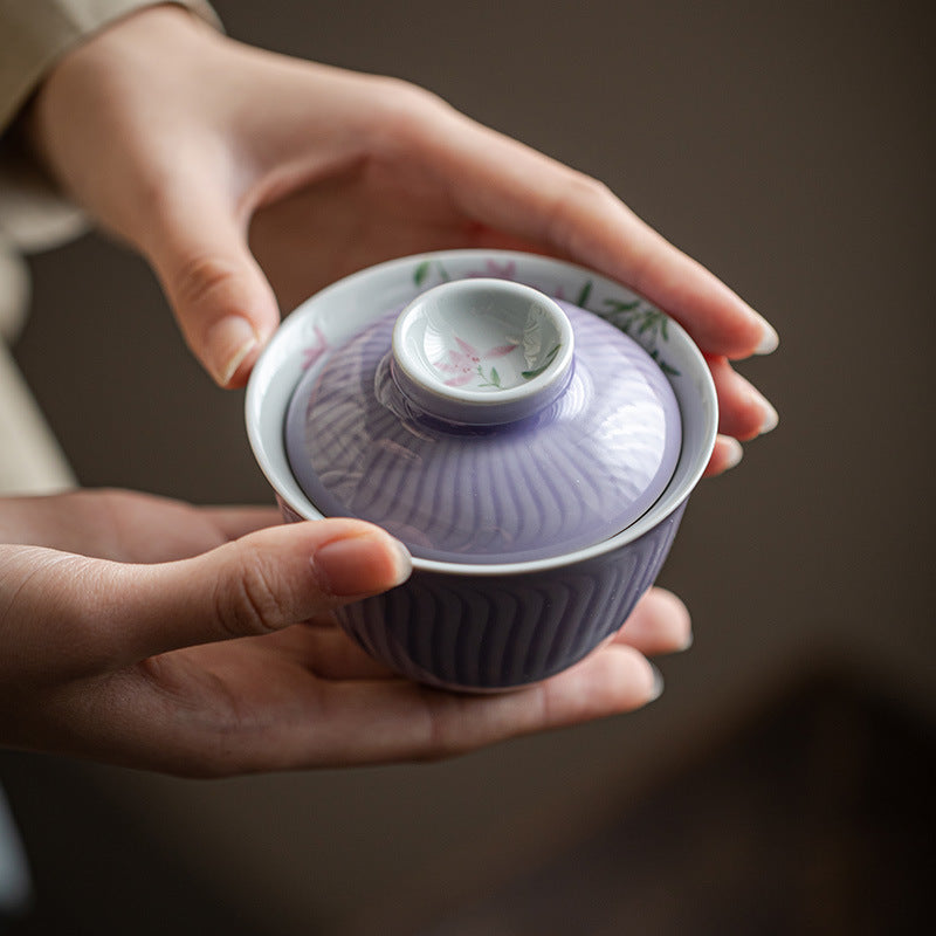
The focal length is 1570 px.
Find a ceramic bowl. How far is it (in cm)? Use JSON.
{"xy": [495, 587], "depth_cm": 29.7}
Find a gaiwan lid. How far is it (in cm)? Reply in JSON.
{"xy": [484, 426], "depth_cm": 30.7}
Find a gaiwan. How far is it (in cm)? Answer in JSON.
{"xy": [489, 452], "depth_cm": 30.6}
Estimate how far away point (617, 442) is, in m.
0.311
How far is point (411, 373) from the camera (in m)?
0.306
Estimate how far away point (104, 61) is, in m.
0.399
